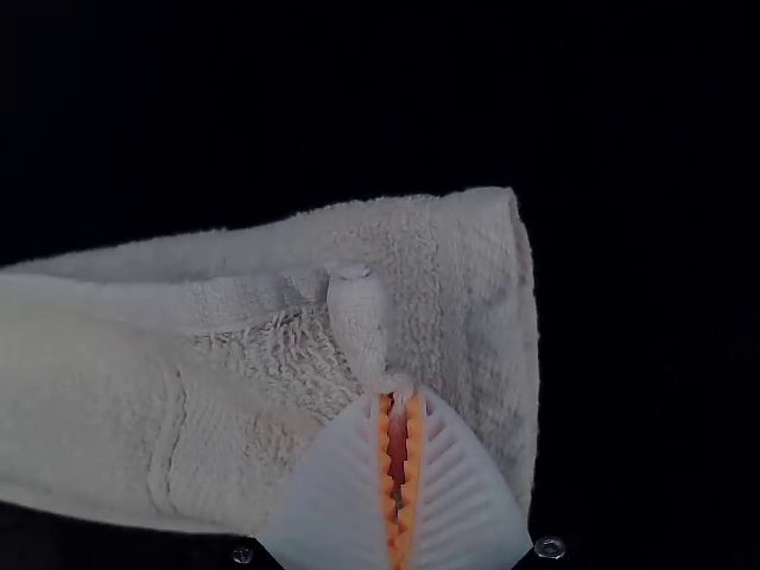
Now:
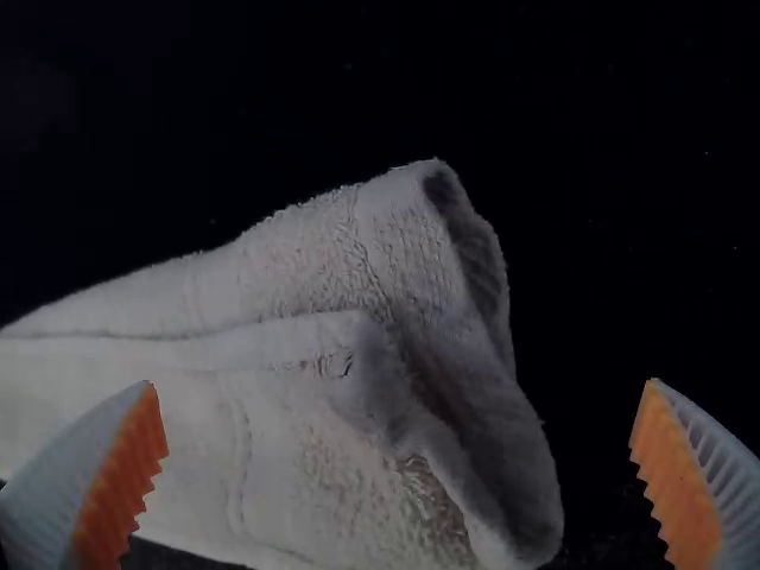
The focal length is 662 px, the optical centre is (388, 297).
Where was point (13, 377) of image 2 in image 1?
out of view
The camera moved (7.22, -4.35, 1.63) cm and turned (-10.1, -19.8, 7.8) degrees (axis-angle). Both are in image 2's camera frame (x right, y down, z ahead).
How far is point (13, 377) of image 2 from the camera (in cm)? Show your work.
Match in image 1: out of view, so can't triangulate
Depth by eye: about 31.2 cm
